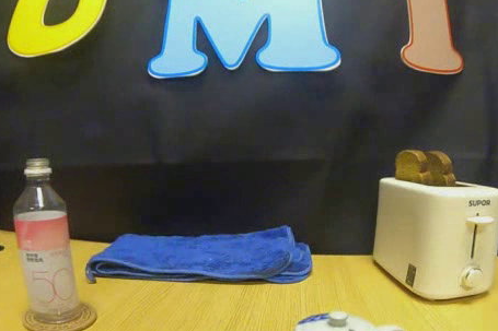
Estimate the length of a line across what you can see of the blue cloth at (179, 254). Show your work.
Physical size ~ 34.8 cm
Opposite edges: (95, 254), (310, 254)
Apparent size = 310 - 95 = 215 px
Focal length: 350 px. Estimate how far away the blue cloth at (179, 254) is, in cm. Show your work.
Distance from the camera = focal length * physical size / apparent size = 350 * 34.8 / 215 = 56.7 cm
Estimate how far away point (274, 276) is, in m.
0.507
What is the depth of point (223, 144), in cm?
61.6
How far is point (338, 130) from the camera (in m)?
0.604
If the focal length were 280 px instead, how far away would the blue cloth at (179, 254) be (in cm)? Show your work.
Distance from the camera = focal length * physical size / apparent size = 280 * 34.8 / 215 = 45.3 cm
